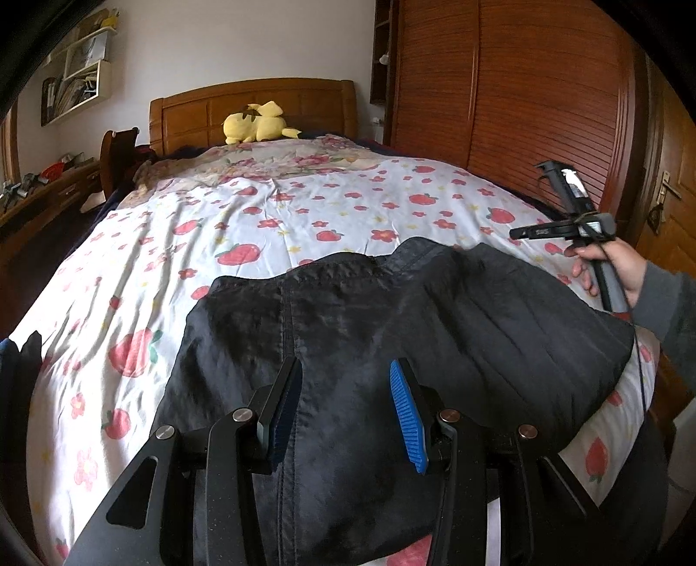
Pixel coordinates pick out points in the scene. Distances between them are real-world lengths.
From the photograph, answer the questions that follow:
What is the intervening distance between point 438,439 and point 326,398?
0.356ft

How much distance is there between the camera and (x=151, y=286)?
0.32 m

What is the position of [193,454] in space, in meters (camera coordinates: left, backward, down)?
(0.044, -0.061, 0.047)

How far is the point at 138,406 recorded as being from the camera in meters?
0.17

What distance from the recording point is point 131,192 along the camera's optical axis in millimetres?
882

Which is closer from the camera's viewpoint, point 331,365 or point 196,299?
point 331,365

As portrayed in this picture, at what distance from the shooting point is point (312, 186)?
687mm

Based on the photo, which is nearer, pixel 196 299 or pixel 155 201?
pixel 196 299

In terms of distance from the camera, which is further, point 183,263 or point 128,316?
point 183,263

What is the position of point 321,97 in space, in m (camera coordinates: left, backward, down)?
(0.152, -1.524, -1.366)

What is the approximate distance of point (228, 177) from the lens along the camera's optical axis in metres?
0.80

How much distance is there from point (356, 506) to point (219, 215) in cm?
55.6

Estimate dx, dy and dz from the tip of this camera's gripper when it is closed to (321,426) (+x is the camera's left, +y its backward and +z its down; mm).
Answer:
(13, -21, 45)

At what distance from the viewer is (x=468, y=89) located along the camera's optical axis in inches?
36.31

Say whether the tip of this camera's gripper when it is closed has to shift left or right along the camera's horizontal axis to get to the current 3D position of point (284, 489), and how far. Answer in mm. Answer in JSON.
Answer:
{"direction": "left", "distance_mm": 32}

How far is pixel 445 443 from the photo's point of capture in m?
0.07

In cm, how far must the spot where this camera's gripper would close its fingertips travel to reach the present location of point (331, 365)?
6.2

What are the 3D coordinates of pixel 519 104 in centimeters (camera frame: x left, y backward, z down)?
(-69.0, -69.1, -74.4)

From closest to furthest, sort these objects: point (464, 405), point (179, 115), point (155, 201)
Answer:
point (464, 405)
point (155, 201)
point (179, 115)

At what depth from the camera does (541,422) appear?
145 millimetres

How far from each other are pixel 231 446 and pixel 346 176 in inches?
32.04

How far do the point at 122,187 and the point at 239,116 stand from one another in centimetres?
84.4

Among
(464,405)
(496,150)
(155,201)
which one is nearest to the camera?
(464,405)

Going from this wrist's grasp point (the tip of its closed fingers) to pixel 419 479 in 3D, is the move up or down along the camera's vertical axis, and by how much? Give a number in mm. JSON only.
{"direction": "down", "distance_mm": 68}

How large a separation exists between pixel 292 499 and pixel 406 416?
3.54 inches

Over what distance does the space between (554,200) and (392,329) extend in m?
0.93

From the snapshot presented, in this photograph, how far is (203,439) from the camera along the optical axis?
2.63 inches
